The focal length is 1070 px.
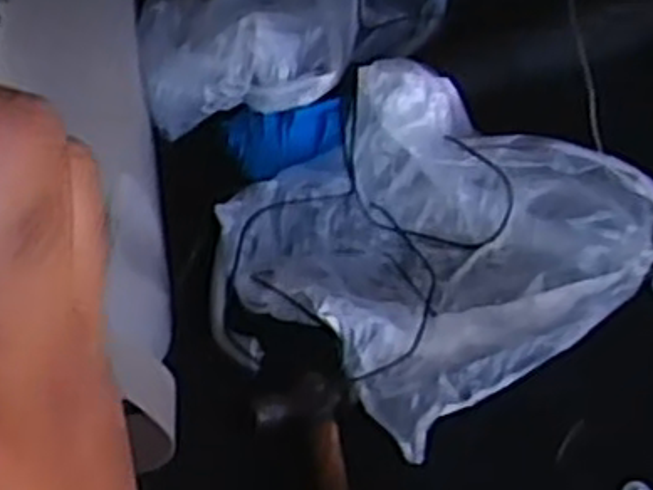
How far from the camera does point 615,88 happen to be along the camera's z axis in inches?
43.22

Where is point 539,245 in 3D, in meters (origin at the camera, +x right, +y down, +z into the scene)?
(0.185, 0.001, 0.923)

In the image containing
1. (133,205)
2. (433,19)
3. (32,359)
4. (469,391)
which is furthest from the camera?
(433,19)

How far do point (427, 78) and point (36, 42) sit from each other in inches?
13.80

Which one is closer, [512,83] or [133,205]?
[133,205]

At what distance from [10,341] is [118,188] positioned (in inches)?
31.21

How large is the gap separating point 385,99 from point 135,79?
0.252 m

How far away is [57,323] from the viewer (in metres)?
0.192

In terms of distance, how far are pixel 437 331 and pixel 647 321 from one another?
1.207ft

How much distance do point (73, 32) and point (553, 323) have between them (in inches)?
20.07

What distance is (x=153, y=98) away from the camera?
1.043 meters

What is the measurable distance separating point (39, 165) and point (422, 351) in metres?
0.729

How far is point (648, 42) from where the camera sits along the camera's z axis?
1084 millimetres

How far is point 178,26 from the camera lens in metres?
1.084

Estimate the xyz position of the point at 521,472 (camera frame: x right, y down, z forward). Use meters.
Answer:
(0.170, 0.199, 0.933)

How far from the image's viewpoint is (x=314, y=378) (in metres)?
0.923

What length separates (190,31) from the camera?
108.3cm

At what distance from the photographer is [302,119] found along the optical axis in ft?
3.366

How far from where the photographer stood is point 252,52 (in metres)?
0.998

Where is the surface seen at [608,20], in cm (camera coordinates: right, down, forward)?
(28.8, -22.9, 107.8)

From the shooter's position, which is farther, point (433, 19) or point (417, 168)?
point (433, 19)

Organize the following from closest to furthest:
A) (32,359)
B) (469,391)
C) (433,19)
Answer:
(32,359) → (469,391) → (433,19)

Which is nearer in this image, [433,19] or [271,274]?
[271,274]
